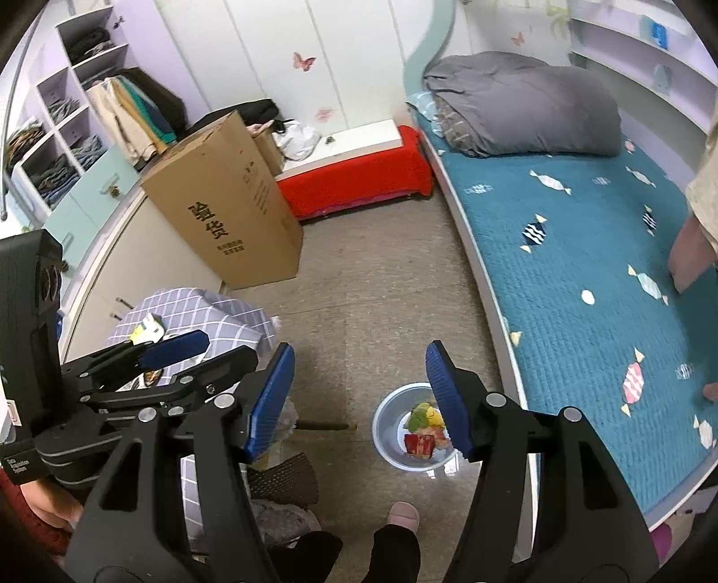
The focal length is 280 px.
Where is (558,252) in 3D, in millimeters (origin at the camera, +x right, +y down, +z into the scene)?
(538, -64, 616)

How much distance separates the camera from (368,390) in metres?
0.97

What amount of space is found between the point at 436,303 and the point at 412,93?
1.14 metres

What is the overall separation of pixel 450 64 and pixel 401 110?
1.444ft

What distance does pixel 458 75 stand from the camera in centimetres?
95.2

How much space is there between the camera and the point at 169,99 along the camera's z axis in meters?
1.00

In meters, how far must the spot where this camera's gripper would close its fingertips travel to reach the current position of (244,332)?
0.34

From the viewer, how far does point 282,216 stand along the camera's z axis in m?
1.35

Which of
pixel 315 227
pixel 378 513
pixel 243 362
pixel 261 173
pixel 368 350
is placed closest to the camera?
pixel 243 362

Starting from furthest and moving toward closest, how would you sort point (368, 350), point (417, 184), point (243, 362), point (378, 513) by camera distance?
point (417, 184)
point (368, 350)
point (378, 513)
point (243, 362)

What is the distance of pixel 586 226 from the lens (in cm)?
63.3

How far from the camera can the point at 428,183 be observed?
4.577 ft

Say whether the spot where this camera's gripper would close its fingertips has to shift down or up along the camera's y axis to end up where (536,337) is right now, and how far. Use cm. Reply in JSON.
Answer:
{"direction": "down", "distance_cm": 9.9}

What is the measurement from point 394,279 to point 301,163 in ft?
2.53

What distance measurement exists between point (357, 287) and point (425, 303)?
323 mm

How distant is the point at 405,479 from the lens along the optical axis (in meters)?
0.74

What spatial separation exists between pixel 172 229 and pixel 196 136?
1.516ft

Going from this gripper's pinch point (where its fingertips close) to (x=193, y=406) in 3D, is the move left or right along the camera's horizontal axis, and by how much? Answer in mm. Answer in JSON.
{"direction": "left", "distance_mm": 73}

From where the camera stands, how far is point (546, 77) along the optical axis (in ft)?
2.33

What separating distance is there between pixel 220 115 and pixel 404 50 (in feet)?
3.45

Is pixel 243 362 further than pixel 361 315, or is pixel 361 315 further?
pixel 361 315

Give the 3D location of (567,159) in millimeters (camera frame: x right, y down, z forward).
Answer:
(842, -475, 822)

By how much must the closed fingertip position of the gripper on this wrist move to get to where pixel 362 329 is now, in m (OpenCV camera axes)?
(0.006, 0.185, 1.007)

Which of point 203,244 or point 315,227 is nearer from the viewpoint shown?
point 203,244

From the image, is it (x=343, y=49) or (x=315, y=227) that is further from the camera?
(x=315, y=227)

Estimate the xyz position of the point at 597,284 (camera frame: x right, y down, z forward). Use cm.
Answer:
(61.3, 2.0, 52.3)

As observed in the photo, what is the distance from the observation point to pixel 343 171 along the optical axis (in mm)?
1321
